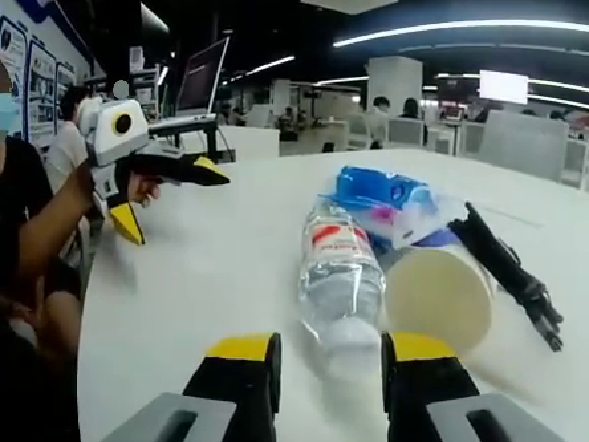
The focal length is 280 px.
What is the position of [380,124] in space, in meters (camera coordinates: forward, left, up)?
(3.244, -1.053, 1.211)

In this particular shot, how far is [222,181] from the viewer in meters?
0.32

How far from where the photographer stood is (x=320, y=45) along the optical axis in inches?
182.37

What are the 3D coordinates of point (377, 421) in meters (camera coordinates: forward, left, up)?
(0.117, -0.040, -0.108)

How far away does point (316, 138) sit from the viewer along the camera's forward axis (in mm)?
4850

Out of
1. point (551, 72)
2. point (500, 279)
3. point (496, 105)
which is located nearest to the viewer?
point (500, 279)

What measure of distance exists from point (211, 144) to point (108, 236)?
675 mm

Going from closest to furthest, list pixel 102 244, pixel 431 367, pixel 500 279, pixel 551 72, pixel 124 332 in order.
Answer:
pixel 431 367 < pixel 500 279 < pixel 124 332 < pixel 102 244 < pixel 551 72

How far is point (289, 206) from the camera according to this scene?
0.44 meters

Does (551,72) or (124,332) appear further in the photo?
(551,72)

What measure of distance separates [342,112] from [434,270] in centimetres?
521.1

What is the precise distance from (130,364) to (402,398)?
0.17m

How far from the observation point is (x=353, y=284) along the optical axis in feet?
0.52

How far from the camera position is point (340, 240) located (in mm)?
199

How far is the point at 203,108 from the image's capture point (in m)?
0.77

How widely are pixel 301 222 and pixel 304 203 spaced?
7.7 centimetres

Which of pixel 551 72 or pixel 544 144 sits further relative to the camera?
pixel 551 72

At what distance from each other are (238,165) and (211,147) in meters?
0.24

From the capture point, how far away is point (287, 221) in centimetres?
38.8

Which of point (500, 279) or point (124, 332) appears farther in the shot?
point (124, 332)

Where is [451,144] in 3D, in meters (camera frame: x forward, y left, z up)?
(3.198, -2.061, 1.015)

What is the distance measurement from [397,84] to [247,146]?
11.960 ft

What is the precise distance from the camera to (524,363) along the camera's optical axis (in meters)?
0.13
